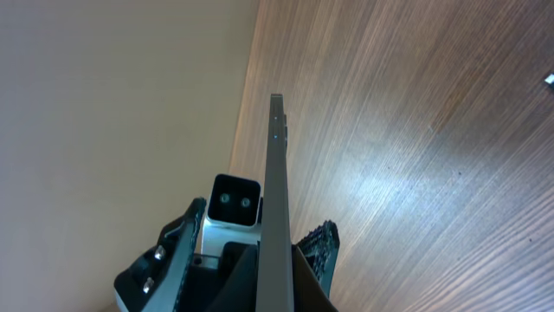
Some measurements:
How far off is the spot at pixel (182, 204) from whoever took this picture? 72.5 centimetres
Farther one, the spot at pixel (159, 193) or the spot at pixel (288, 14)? The spot at pixel (159, 193)
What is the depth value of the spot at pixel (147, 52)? 44.9 centimetres
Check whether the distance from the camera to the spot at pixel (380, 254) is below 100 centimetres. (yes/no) Yes
